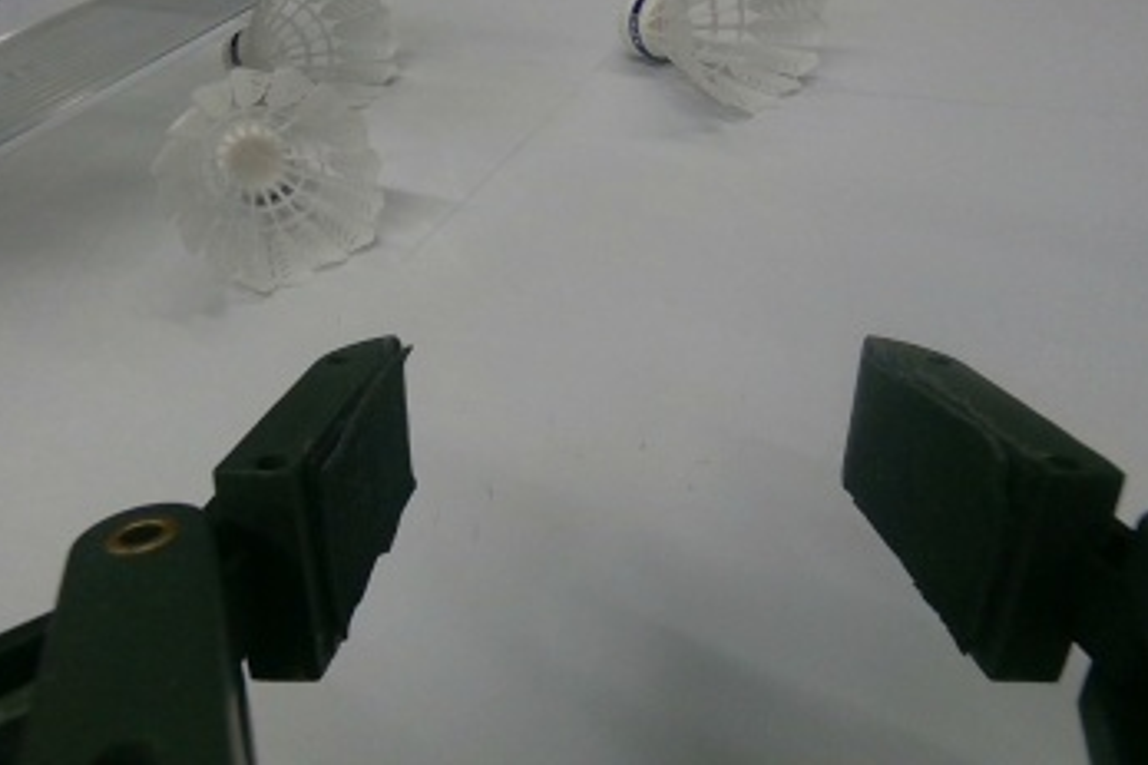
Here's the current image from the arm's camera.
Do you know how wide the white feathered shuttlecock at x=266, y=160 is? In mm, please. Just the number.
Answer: 61
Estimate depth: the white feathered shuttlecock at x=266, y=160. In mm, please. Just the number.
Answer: 213
